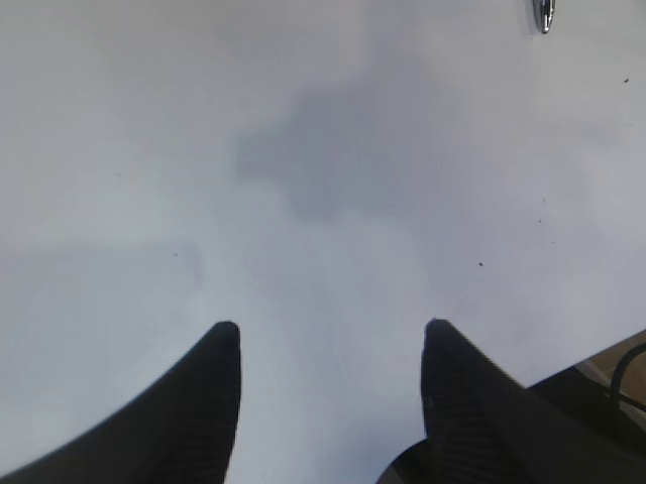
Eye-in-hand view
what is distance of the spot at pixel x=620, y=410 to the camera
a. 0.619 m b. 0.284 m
b

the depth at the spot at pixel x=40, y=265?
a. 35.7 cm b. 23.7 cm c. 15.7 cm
b

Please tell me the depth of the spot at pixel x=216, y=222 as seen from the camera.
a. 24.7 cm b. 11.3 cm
a

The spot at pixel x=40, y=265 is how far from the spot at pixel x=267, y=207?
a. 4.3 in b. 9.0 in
a

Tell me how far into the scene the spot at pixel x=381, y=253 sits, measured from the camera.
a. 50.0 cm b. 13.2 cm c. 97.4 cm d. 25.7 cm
d

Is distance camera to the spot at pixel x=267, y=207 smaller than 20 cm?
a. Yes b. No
b

